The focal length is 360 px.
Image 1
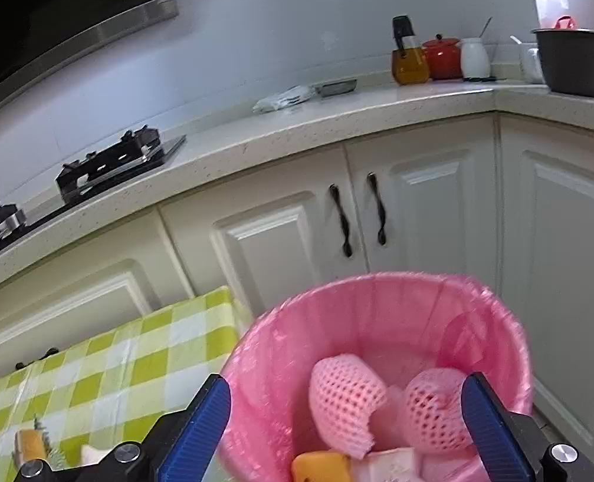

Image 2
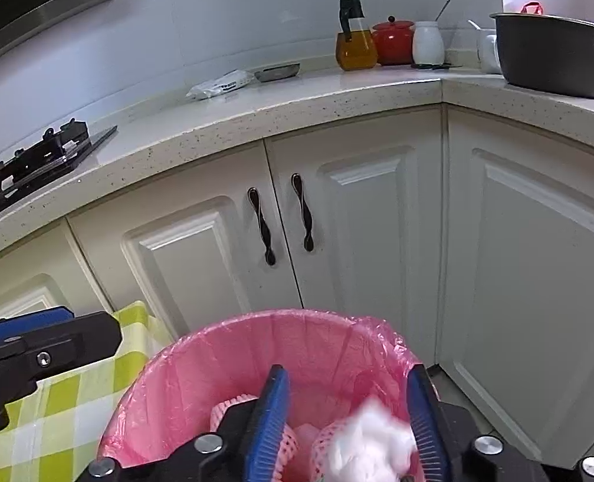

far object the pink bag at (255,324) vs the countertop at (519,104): the countertop
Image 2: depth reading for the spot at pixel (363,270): 25.4 in
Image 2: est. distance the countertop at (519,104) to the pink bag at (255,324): 15.5 in
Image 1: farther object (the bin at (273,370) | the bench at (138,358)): the bench
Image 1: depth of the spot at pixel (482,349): 10.8 in
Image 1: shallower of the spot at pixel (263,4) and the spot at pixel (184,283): the spot at pixel (184,283)
